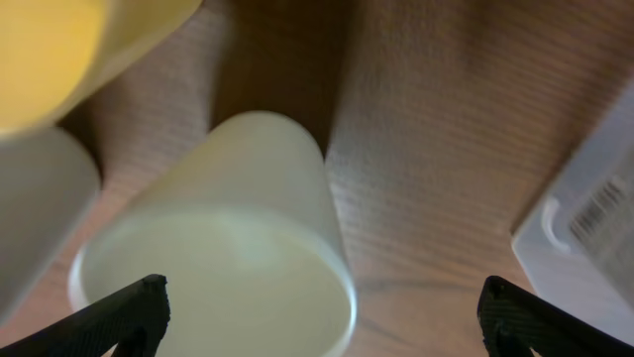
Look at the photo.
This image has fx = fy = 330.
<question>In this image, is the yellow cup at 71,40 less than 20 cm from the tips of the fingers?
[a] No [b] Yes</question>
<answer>[b]</answer>
